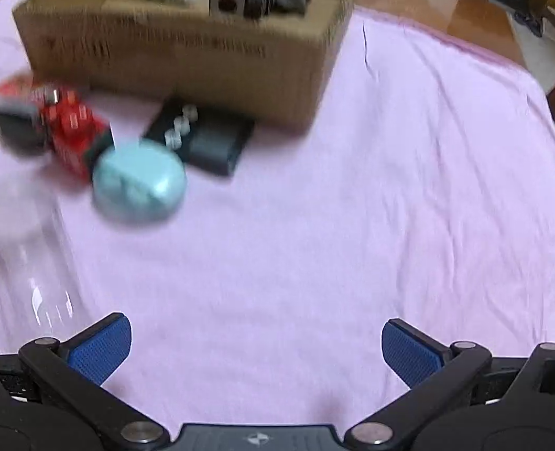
* **the red toy car at column 72, row 129 camera range:** 19.6cm
* **the black timer at column 203, row 134 depth from viewpoint:** 25.1cm
* **excess range of pixel column 231, row 91 relative to the pale blue round case at column 140, row 181:** 3.8cm
* **nearer item, pixel column 88, row 391 vs the cardboard box at column 187, row 53:** pixel column 88, row 391
* **viewer distance to the pink cloth at column 376, row 184:** 25.3cm
* **lens-to-pixel column 159, row 392 distance:** 17.1cm
* **pixel column 497, row 0 camera depth:** 260.2cm
* **pixel column 360, row 119-to-pixel column 545, row 84 depth gap:** 161.6cm
